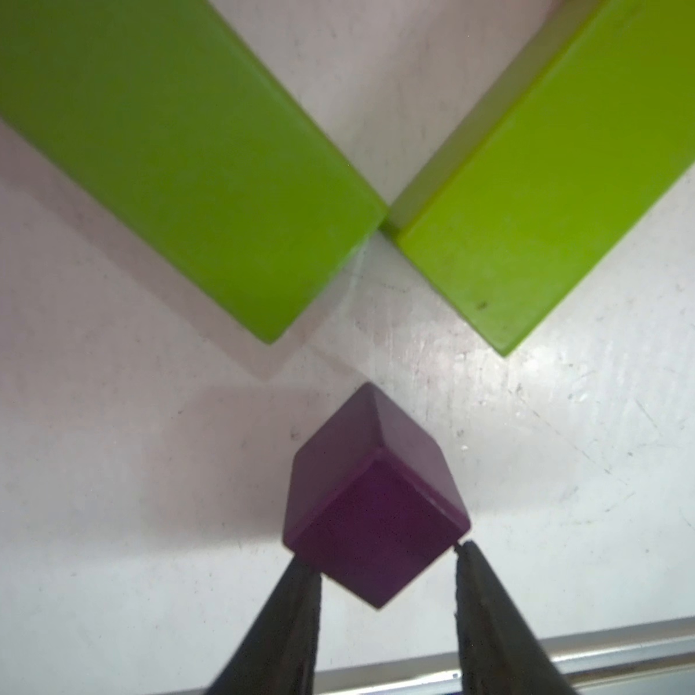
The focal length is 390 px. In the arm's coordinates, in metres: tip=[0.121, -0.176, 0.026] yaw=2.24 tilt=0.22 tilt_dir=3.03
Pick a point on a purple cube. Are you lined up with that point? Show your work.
Purple cube: at (374, 499)
Where the gripper would land: (383, 561)
Offset right in the image ≈ -0.003 m
Offset up in the image ≈ 0.025 m
Image right, in the arm's axes = (cos(yaw), sin(yaw)) = (cos(2.24), sin(2.24)) = (-0.620, 0.784)
Image up, in the arm's axes = (-sin(yaw), cos(yaw)) = (-0.784, -0.620)
Move = offset right * image right + offset up * image up = -0.003 * (-0.620, 0.784) + 0.025 * (-0.784, -0.620) = (-0.018, -0.018) m
New position = tip + move = (0.121, -0.176) + (-0.018, -0.018) = (0.103, -0.194) m
Length of the move = sqrt((-0.018)^2 + (-0.018)^2) = 0.025 m
Lined up (within 0.02 m)? 0.025 >= 0.02, so no
